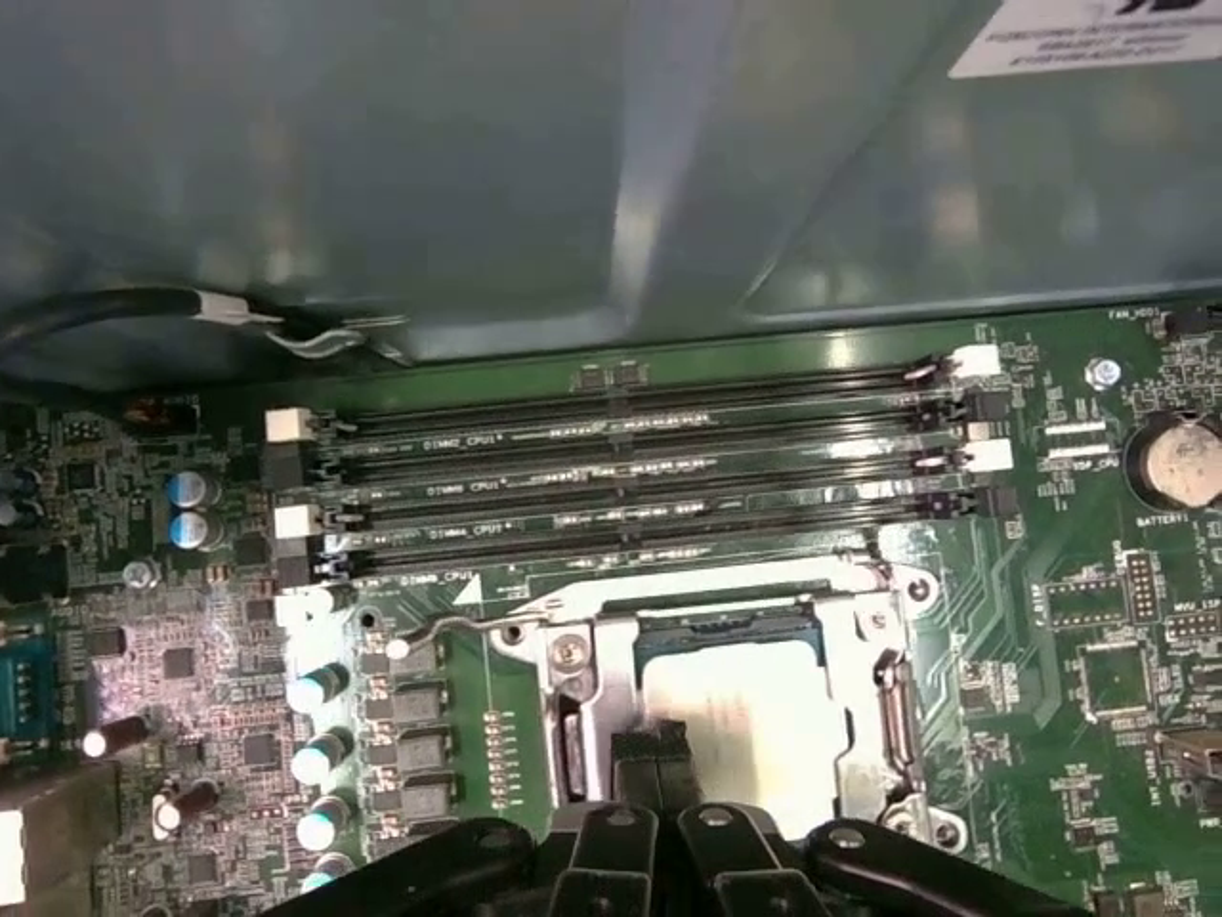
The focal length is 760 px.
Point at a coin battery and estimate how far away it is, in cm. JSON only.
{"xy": [1169, 459], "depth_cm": 17.5}
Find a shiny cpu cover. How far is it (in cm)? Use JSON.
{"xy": [751, 717], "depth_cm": 16.5}
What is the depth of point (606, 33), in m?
0.07
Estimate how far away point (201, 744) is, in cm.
16.7
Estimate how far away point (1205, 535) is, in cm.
18.0
